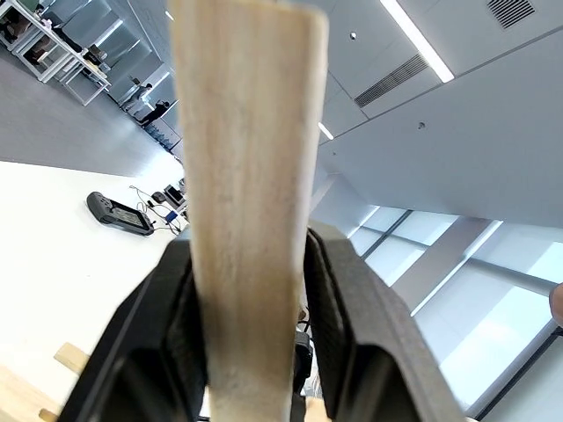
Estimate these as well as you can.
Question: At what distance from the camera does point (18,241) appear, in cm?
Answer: Roughly 42.1 centimeters.

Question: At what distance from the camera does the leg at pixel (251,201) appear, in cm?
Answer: Roughly 5.9 centimeters.

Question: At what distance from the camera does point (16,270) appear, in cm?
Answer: Roughly 37.8 centimeters.

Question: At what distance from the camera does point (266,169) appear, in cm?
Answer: Roughly 5.8 centimeters.

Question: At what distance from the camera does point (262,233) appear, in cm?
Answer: Roughly 6.1 centimeters.

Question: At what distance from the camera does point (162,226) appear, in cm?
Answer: Roughly 98.9 centimeters.

